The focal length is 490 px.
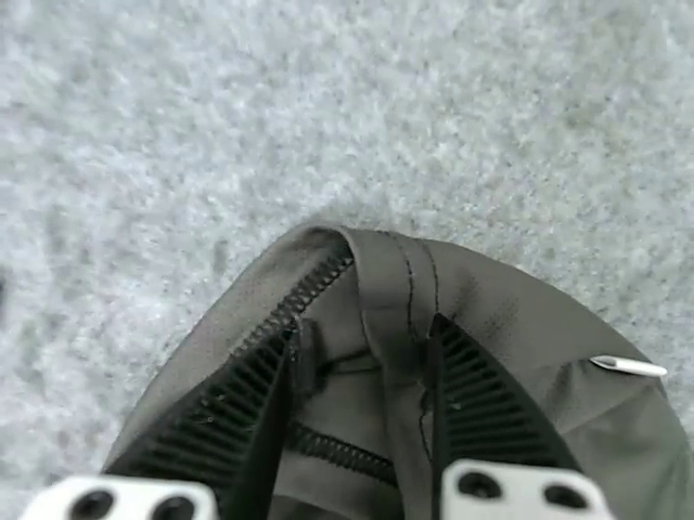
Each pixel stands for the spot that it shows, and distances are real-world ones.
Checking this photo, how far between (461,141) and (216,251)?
65 mm

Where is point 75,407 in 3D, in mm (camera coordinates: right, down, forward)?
(-66, 39, 127)

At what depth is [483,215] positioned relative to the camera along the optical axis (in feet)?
0.412

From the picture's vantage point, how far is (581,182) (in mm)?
126

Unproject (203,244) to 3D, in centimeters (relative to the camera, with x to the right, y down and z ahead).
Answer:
(-3.1, -0.2, 11.9)

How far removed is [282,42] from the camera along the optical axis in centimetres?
10.9

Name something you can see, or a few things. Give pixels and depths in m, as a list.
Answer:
- dark olive-grey cotton shirt (390, 294): 0.121 m
- small white tag (629, 367): 0.136 m

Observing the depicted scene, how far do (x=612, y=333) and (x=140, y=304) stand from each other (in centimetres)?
12.4

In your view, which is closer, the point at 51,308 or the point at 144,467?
the point at 144,467

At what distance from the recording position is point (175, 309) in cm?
12.2

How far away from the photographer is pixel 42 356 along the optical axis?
0.402 feet

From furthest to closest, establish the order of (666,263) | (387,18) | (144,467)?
(666,263), (387,18), (144,467)

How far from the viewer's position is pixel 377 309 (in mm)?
122

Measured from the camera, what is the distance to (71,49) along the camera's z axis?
4.14 inches

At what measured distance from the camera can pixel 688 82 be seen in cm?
12.3

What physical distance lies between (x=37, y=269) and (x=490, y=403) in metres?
0.105

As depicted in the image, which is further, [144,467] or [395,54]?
[395,54]

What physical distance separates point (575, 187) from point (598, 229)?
0.044 ft
